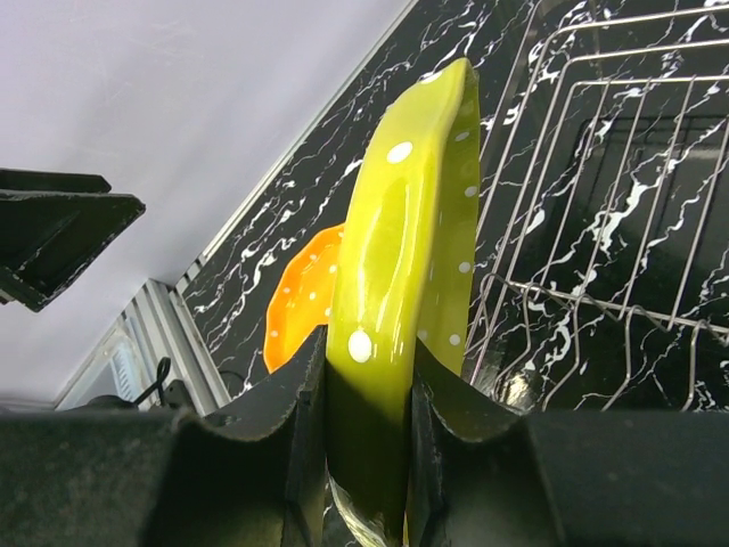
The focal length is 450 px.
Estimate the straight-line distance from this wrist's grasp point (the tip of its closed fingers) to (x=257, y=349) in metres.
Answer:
0.405

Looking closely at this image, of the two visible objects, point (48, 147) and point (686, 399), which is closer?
point (686, 399)

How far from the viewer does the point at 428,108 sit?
0.117 metres

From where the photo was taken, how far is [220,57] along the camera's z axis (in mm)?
577

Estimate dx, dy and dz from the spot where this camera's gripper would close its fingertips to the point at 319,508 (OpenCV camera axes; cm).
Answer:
(-1.0, 3.7, -4.0)

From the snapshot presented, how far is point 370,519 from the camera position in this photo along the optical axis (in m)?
0.108

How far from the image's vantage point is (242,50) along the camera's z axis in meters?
0.586

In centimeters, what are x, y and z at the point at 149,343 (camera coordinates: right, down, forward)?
(-32.0, 9.5, 64.7)

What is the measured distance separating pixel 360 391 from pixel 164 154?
612 mm

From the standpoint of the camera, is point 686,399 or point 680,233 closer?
point 686,399

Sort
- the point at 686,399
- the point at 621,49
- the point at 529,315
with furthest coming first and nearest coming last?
the point at 621,49
the point at 529,315
the point at 686,399

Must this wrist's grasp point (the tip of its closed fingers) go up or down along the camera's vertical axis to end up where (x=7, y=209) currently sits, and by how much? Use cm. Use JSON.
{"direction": "up", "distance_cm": 5.6}

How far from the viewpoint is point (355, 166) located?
54.1 cm

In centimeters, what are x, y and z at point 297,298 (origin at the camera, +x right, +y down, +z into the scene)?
(-7.6, 2.1, 47.7)

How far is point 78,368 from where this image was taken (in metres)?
0.735

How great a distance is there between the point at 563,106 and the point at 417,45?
228 millimetres

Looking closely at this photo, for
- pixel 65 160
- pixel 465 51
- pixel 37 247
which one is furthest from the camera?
pixel 65 160

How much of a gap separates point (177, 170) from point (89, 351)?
0.348m

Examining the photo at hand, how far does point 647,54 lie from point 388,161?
0.409m

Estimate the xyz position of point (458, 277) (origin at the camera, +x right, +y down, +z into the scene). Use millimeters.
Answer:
(38, 0, 192)

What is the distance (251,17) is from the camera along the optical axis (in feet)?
1.866

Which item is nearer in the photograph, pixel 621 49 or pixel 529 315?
pixel 529 315

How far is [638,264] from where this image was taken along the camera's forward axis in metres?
0.339

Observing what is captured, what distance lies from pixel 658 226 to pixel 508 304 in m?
0.128

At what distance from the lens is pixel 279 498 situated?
0.062 meters

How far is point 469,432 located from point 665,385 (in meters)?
0.311

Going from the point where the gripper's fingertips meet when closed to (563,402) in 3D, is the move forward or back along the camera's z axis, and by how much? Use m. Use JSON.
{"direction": "forward", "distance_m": 0.186}
